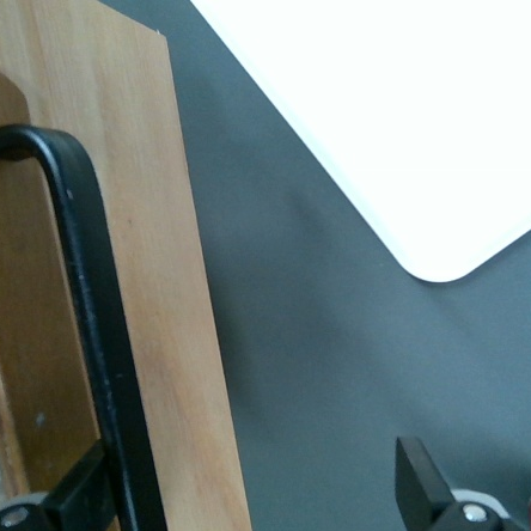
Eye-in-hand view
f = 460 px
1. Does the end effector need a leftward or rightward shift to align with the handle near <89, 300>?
Left
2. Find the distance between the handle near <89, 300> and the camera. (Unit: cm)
12.2 cm
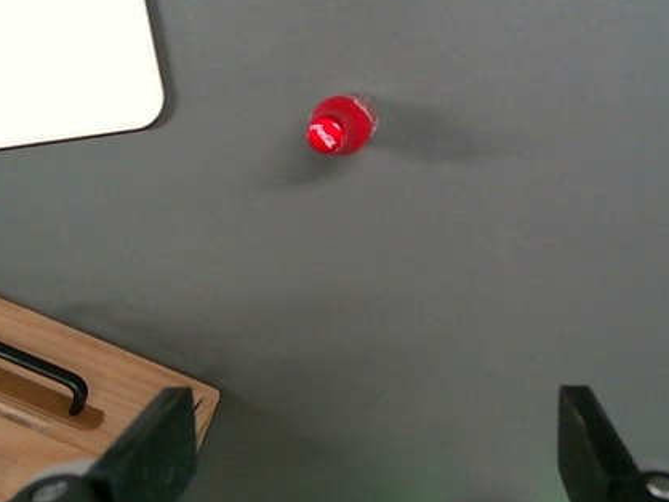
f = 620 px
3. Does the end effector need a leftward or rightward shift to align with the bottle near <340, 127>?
Left
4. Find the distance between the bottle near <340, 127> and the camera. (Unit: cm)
47.0 cm
